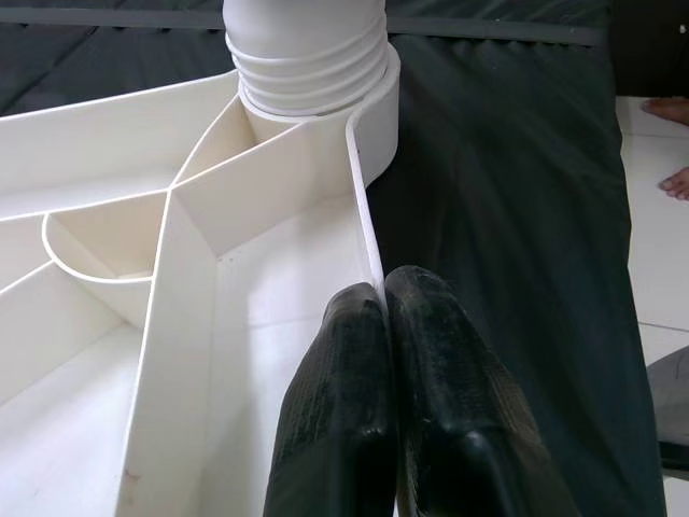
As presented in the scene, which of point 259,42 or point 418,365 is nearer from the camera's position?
point 418,365

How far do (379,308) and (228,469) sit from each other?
9.9cm

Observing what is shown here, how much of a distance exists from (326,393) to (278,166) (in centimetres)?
12.7

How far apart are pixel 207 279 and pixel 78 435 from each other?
0.237ft

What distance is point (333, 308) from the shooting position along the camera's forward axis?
0.08 metres

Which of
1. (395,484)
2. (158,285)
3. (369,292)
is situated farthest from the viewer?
(158,285)

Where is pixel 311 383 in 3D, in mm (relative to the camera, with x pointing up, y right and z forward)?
(-20, -7, 65)

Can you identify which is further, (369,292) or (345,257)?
(345,257)

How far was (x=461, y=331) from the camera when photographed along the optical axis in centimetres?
6.0

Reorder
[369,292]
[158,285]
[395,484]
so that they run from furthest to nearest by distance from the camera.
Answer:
1. [158,285]
2. [369,292]
3. [395,484]

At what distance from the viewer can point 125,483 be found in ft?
0.31

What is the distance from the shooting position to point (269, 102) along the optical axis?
0.17 metres

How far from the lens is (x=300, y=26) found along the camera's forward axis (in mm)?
144

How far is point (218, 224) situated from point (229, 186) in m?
0.02

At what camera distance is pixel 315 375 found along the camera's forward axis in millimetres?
66

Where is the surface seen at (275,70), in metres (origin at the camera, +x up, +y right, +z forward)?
(0.065, -0.029, 0.156)

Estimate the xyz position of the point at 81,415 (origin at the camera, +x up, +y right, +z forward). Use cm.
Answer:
(-6.0, -10.1, 15.7)

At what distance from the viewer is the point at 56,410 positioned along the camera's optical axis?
0.16 metres

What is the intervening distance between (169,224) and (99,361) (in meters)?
0.06

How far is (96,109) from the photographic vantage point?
0.23 metres

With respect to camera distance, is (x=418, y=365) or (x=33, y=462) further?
(x=33, y=462)

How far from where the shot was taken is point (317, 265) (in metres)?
0.17

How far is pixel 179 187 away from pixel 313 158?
0.05 m
